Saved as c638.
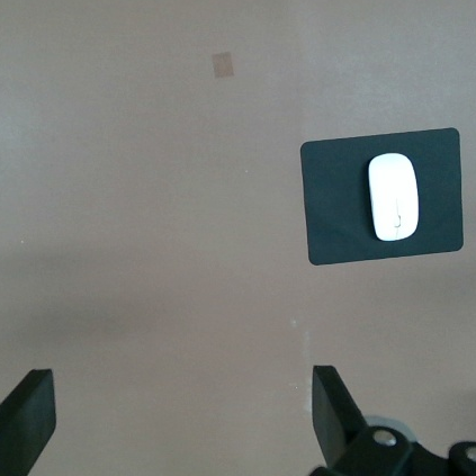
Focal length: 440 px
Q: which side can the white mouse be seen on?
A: right
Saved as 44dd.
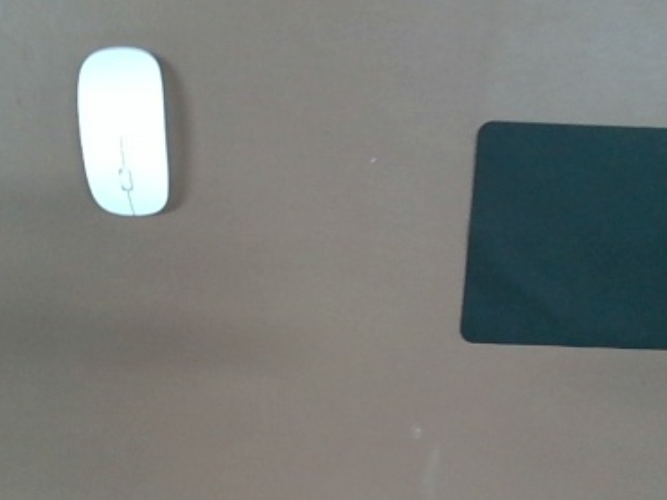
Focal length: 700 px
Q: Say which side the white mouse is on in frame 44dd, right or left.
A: left
